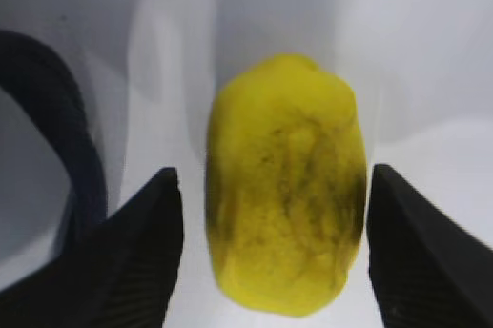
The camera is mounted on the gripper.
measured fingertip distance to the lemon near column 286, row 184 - 1.5cm
